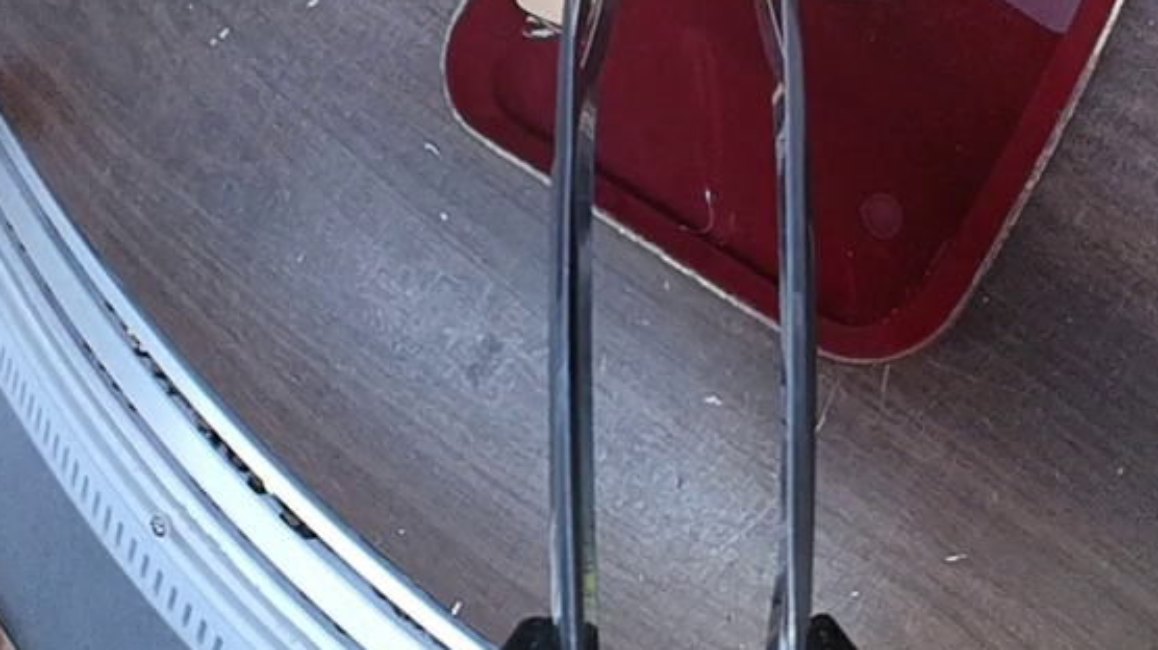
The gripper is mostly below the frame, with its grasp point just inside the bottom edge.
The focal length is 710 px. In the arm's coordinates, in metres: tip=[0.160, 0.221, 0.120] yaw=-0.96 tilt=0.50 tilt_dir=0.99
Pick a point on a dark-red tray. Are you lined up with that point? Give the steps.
Dark-red tray: at (944, 78)
Spot straight below the gripper: (753, 470)
Offset right in the picture: about 0.060 m
Offset up in the picture: about 0.112 m
Picture right, in the arm's axes = (cos(yaw), sin(yaw)) = (cos(-0.96), sin(-0.96)) = (0.574, -0.819)
Picture up, in the arm's axes = (-sin(yaw), cos(yaw)) = (0.819, 0.574)
Move = offset right * picture right + offset up * picture up = 0.060 * (0.574, -0.819) + 0.112 * (0.819, 0.574) = (0.126, 0.015) m
Goal = tip + move = (0.160, 0.221) + (0.126, 0.015) = (0.286, 0.236) m
Distance to move = sqrt(0.126^2 + 0.015^2) = 0.127 m
Lined up (within 0.02 m)? 0.127 >= 0.02, so no
